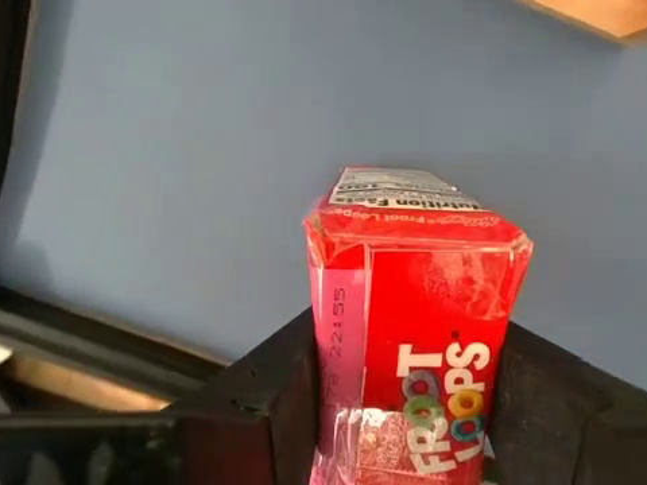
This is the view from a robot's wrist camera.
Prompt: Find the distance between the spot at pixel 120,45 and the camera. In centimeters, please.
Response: 20.3 centimeters.

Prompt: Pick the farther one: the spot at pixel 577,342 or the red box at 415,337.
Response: The spot at pixel 577,342.

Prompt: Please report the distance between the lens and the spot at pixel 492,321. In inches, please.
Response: 2.9 inches.

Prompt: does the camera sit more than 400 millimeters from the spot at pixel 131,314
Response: No.

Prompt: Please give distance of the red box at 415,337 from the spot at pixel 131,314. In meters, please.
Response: 0.200 meters.

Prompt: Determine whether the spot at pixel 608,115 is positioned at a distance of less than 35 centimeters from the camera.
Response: Yes.

